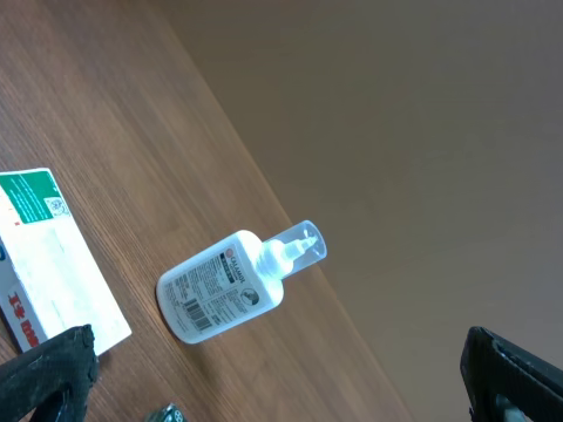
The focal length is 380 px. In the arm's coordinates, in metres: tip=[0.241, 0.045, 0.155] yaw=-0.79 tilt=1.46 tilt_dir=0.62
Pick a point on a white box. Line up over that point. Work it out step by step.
White box: at (13, 216)
Where the gripper would land: below the picture
Gap right in the picture ≈ -0.048 m
Gap up in the picture ≈ 0.109 m
Picture right, in the arm's axes = (cos(yaw), sin(yaw)) = (cos(-0.79), sin(-0.79)) = (0.704, -0.710)
Picture up, in the arm's axes = (-sin(yaw), cos(yaw)) = (0.710, 0.704)
Move = gap right × picture right + gap up × picture up = -0.048 × (0.704, -0.710) + 0.109 × (0.710, 0.704) = (0.044, 0.111) m
Goal = tip + move = (0.241, 0.045) + (0.044, 0.111) = (0.285, 0.156) m
Distance to move = √(0.044² + 0.111²) = 0.119 m
Lined up before the move (within 0.02 m)? 0.119 ≥ 0.02, so no
